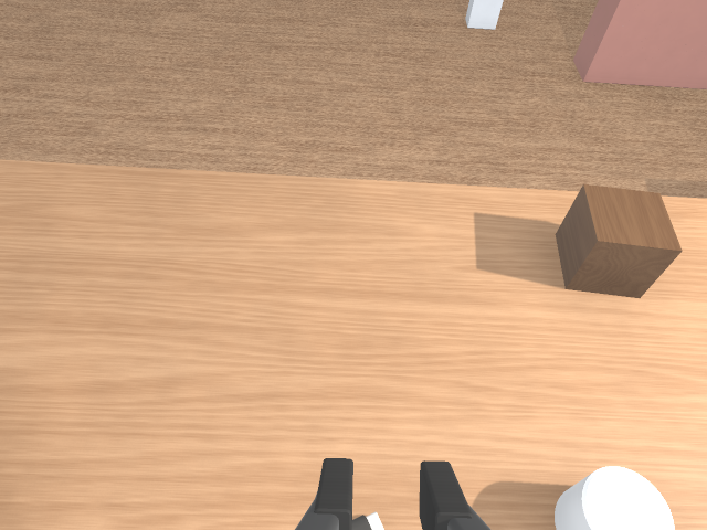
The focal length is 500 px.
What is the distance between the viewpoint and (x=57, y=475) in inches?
10.52

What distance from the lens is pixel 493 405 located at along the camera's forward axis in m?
0.305

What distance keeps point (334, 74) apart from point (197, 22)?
690mm

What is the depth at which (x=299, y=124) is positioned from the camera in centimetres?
176.1

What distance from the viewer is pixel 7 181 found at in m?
0.399

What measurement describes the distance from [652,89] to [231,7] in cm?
182.8

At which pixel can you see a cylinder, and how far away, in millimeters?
(612, 504), 238 millimeters

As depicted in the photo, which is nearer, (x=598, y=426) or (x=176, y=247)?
(x=598, y=426)

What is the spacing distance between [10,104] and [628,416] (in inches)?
81.71

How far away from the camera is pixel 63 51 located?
1960mm

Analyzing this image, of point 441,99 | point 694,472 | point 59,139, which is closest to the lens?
point 694,472

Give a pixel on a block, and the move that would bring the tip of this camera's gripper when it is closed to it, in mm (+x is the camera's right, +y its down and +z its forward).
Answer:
(615, 241), offset (158, -87, 161)

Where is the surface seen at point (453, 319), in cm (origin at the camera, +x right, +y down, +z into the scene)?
(6.8, 3.7, 34.2)

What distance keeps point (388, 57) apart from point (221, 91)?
69.7 cm

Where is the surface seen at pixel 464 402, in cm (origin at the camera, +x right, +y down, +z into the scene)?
(6.8, 8.4, 30.5)

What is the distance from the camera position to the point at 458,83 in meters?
1.979

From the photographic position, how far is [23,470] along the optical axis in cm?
26.8

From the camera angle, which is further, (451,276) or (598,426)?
(451,276)

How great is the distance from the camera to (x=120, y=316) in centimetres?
32.9
